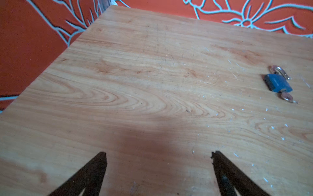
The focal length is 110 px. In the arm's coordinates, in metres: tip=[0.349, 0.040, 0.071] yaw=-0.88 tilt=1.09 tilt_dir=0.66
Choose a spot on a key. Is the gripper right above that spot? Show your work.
Key: at (287, 97)
Spot straight below the gripper: (155, 165)
Offset right in the image ~ 0.254 m
Offset up in the image ~ 0.104 m
Image right, in the arm's axes = (cos(yaw), sin(yaw)) = (cos(-0.88), sin(-0.88)) = (0.637, -0.771)
Image up, in the arm's axes = (-sin(yaw), cos(yaw)) = (0.771, 0.637)
Move = offset right * image right + offset up * image up = 0.254 * (0.637, -0.771) + 0.104 * (0.771, 0.637) = (0.242, -0.130) m
Goal = tip + move = (0.349, 0.040) + (0.242, -0.130) = (0.591, -0.090) m
Distance to move = sqrt(0.242**2 + (-0.130)**2) = 0.275 m
Lined up (within 0.02 m)? 0.275 >= 0.02, so no
